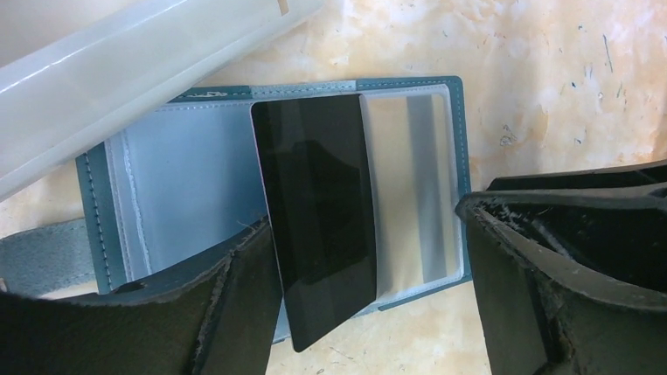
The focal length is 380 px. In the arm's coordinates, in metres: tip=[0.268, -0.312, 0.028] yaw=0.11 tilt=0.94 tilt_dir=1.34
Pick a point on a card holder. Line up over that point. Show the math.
Card holder: pixel (173, 170)
Spot straight below the gripper: (366, 214)
Offset right in the picture ≈ -0.072 m
Offset up in the picture ≈ 0.018 m
Picture right, in the arm's axes = (cos(yaw), sin(yaw)) = (cos(0.11), sin(0.11)) = (0.994, 0.110)
Picture up, in the arm's axes = (-sin(yaw), cos(yaw)) = (-0.110, 0.994)
Move = offset right × picture right + offset up × picture up = -0.072 × (0.994, 0.110) + 0.018 × (-0.110, 0.994) = (-0.074, 0.010) m
New position = tip + move = (0.268, -0.312) + (-0.074, 0.010) = (0.194, -0.302) m
Length of the move = √((-0.074)² + 0.010²) = 0.075 m
Lined up before the move (within 0.02 m)? 0.075 ≥ 0.02, so no
